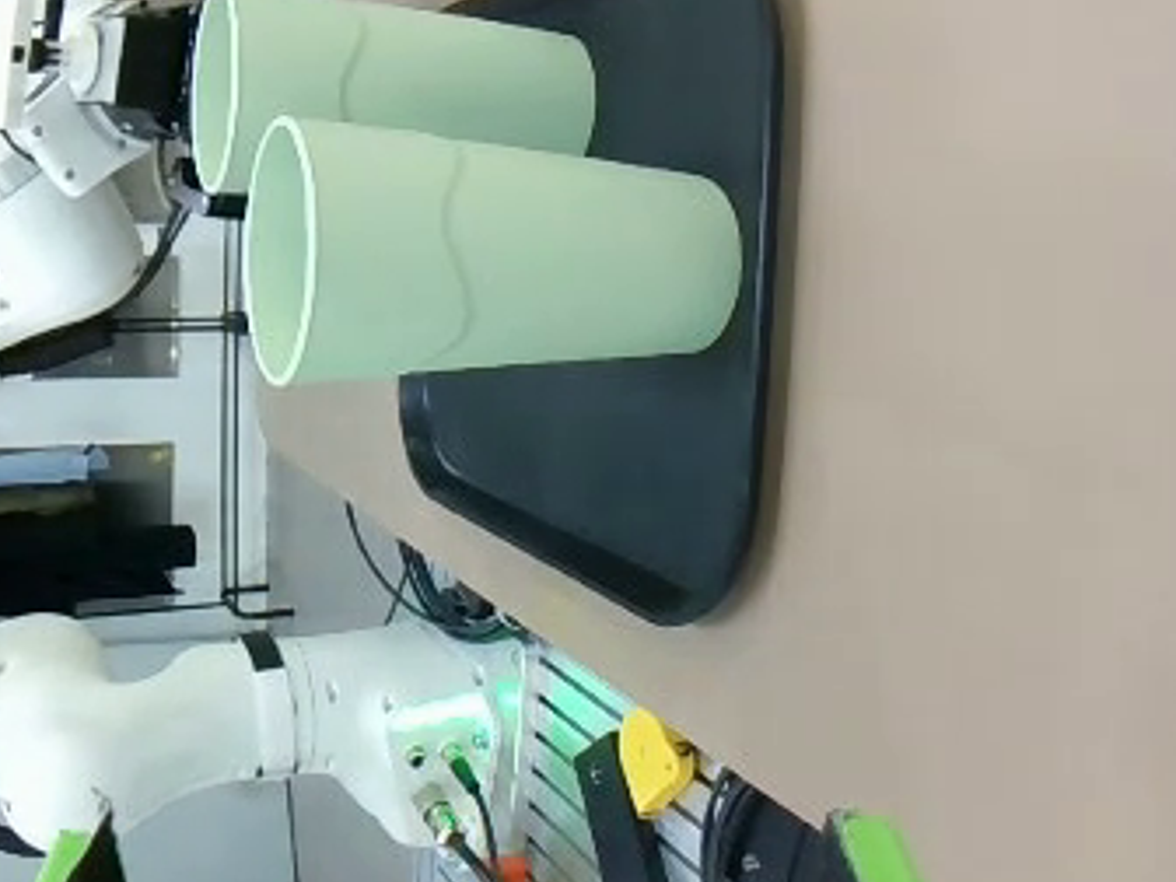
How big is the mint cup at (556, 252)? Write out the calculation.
Physical span ≈ 17.3 cm
Edge pixels: (246, 252), (740, 252)
Apparent span = 740 − 246 = 494 px
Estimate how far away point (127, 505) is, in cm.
405.2
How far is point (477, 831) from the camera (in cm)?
93.7
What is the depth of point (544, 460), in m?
0.58
